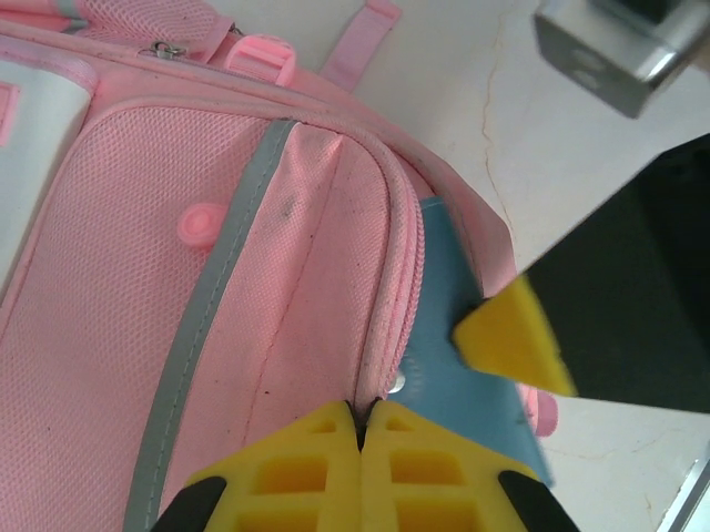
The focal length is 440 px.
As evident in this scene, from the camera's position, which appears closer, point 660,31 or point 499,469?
point 499,469

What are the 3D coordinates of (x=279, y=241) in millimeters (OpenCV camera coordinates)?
(-22, -6, 126)

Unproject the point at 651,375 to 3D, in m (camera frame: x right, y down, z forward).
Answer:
(0.072, 0.027, 0.105)

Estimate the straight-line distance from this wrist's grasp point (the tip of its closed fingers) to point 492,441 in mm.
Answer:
76

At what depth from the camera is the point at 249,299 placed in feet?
0.414

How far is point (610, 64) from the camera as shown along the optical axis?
119 mm

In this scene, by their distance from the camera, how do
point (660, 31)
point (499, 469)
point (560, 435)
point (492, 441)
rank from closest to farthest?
point (499, 469), point (660, 31), point (492, 441), point (560, 435)

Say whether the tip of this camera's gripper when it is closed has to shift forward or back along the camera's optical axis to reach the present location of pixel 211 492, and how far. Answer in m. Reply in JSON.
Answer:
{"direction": "back", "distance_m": 0.034}

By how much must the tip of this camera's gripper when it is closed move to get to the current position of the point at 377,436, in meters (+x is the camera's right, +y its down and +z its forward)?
(0.002, -0.005, -0.019)

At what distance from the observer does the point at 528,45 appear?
35.3 centimetres

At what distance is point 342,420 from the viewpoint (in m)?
0.082

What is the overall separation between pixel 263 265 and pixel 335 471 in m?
0.073

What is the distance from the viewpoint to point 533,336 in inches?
4.65

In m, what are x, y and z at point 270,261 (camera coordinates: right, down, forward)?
(-0.025, -0.001, 0.126)

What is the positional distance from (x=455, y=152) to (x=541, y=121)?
0.080 m

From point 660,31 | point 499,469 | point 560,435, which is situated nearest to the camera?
point 499,469

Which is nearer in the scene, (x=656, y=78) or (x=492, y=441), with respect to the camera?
(x=656, y=78)

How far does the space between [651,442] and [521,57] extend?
316 millimetres

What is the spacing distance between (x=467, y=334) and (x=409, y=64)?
259mm

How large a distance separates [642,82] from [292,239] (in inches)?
4.08

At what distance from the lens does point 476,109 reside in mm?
338

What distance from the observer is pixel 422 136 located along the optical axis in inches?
12.91

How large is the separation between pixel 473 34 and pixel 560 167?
0.417ft

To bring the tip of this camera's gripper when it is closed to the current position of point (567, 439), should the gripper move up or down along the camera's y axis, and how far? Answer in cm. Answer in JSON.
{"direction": "down", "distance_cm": 9.4}

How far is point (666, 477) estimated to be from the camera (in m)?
0.324

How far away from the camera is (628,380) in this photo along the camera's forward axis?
0.107 metres

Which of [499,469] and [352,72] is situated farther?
[352,72]
